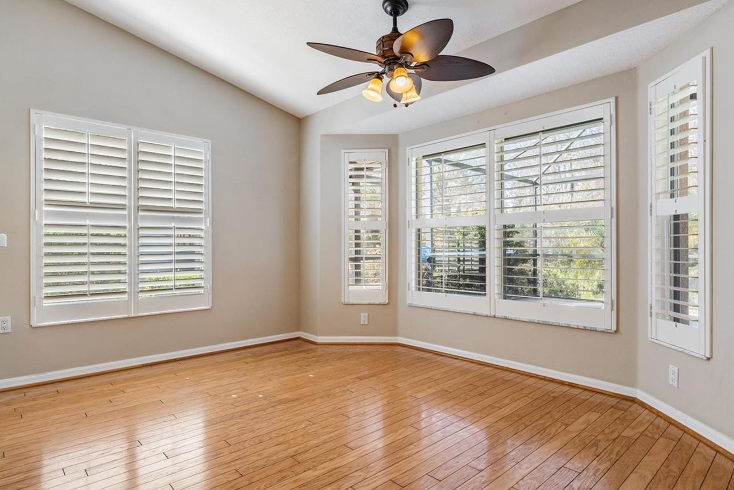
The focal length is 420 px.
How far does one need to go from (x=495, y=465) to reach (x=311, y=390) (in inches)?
62.8

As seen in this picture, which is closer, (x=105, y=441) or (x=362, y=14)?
(x=105, y=441)

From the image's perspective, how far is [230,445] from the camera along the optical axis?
2328mm

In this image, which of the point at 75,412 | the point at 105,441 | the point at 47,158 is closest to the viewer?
the point at 105,441

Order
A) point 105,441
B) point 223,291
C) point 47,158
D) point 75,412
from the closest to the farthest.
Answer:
point 105,441
point 75,412
point 47,158
point 223,291

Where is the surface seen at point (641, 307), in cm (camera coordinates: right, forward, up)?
(198, 300, -45)

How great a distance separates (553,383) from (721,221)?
5.62 feet

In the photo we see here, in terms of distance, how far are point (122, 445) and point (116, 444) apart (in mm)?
43

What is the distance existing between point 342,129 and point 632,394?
3.66 meters

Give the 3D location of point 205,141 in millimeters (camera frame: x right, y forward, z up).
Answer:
(-1701, 4402, 1075)

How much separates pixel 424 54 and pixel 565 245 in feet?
6.45

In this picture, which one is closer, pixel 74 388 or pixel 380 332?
pixel 74 388

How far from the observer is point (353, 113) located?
4.46 meters

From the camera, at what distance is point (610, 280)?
3174 mm

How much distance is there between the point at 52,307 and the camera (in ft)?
11.3

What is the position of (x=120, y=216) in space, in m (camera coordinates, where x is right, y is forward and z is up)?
(-2.26, 3.81, 0.25)

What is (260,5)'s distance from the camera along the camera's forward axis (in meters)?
3.24

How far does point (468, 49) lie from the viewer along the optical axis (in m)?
3.43

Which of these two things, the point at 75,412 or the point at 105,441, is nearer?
the point at 105,441

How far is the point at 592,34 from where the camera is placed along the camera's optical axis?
8.94ft

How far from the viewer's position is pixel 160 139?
13.5 ft

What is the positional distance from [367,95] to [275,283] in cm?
282

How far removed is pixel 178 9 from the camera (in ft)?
11.5
